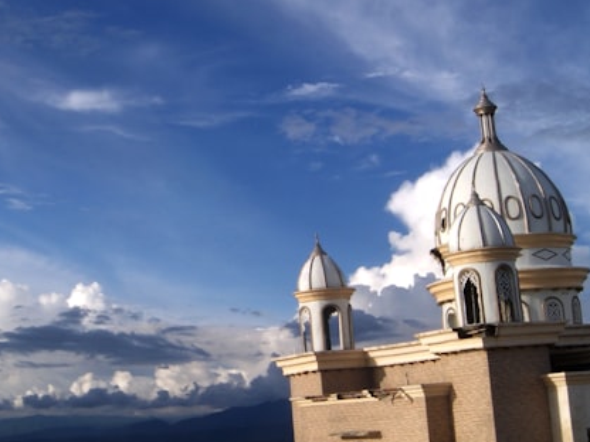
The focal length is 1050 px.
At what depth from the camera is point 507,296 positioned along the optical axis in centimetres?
2701

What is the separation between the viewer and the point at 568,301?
1262 inches

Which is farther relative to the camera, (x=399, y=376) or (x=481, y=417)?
(x=399, y=376)

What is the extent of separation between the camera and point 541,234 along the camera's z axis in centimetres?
3194

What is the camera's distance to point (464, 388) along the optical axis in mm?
25861

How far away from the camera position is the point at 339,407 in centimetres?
2970

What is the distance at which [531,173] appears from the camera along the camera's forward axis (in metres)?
33.0

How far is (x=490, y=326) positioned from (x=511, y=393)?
5.48ft

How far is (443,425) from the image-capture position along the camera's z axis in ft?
86.6

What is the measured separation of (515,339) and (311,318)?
8.89 meters

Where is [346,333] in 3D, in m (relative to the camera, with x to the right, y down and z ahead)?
(1.54, 3.45, 32.58)

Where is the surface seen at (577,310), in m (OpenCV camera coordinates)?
(8.32, 2.65, 32.15)

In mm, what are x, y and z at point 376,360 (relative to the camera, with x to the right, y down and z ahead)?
(2333, 4065, 31123)

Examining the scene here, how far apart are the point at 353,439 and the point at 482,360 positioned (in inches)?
214

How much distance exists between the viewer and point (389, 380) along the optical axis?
100 feet

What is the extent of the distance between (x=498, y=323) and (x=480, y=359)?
951mm

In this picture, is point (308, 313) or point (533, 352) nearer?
point (533, 352)

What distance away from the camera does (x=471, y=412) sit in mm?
25595

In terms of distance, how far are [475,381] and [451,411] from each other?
135cm

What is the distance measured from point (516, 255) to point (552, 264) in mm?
5177
